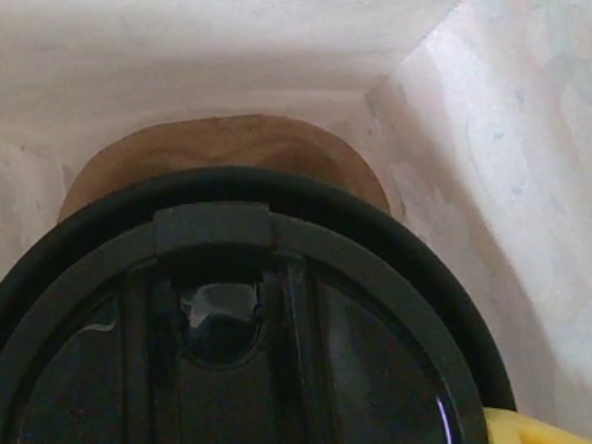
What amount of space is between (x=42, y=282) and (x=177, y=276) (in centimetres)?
2.3

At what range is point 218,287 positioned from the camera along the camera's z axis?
9.1cm

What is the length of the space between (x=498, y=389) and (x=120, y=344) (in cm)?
5.6

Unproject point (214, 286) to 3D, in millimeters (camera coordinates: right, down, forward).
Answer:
(-12, 9, 91)

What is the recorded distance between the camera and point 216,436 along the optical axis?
0.09 meters

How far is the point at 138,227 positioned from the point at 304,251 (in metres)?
0.02

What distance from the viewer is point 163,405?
85 mm

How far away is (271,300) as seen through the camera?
3.53 inches

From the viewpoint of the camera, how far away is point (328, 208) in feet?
0.33

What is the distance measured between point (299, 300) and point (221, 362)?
1.4 centimetres

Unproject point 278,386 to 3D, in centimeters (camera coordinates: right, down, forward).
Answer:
(-0.3, 2.2, 8.8)

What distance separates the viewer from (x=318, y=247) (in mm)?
90

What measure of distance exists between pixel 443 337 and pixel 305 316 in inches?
0.75

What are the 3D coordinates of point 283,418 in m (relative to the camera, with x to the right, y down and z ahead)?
(-0.002, 0.026, 0.087)

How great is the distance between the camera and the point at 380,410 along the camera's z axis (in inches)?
3.52

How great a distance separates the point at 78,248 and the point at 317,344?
0.04m

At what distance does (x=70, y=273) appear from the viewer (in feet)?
0.28

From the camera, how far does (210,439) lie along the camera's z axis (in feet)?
0.28
